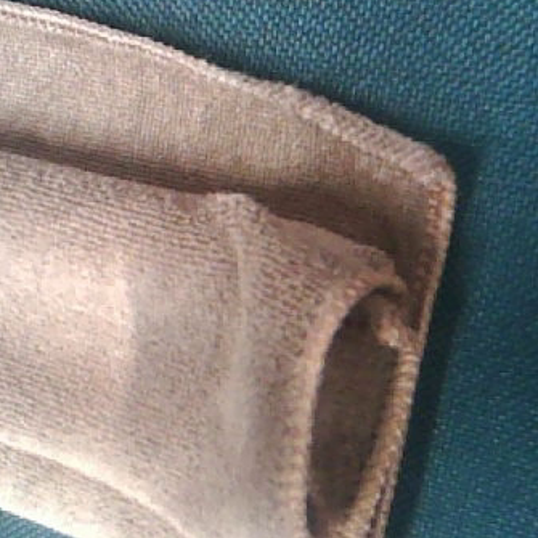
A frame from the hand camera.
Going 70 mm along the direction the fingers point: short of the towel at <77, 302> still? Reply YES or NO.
NO
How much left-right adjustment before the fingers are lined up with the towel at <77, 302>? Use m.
0.033 m to the left
